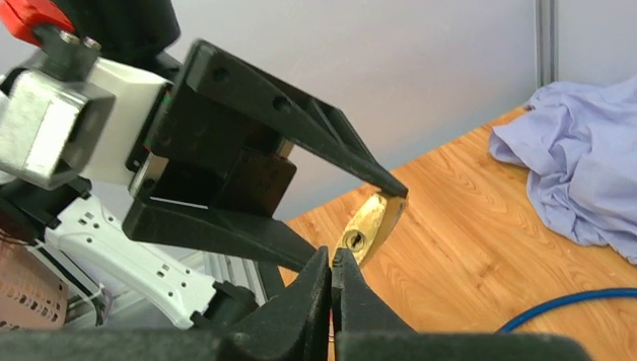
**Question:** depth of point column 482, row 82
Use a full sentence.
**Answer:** The depth of point column 482, row 82 is 889 millimeters.

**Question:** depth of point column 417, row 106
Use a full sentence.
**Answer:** The depth of point column 417, row 106 is 873 millimeters.

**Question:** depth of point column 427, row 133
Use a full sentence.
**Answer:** The depth of point column 427, row 133 is 909 millimeters.

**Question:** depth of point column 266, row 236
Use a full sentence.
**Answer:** The depth of point column 266, row 236 is 251 millimeters.

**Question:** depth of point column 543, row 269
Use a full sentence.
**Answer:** The depth of point column 543, row 269 is 587 millimeters.

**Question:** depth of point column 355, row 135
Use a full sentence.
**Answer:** The depth of point column 355, row 135 is 270 millimeters.

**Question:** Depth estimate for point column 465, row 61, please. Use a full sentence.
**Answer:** In camera coordinates, point column 465, row 61 has a depth of 856 millimeters.

